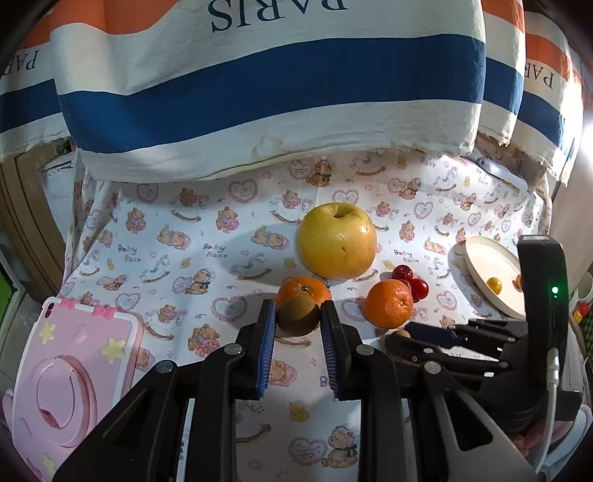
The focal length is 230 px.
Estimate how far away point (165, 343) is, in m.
0.18
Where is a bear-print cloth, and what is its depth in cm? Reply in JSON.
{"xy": [192, 258], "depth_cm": 26.6}
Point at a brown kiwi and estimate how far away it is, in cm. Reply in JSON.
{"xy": [299, 315], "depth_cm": 11.3}
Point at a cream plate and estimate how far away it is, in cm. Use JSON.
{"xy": [489, 260], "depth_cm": 30.6}
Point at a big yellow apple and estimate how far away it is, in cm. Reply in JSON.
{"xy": [336, 233], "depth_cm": 21.4}
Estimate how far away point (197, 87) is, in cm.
14.6
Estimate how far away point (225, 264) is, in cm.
25.9
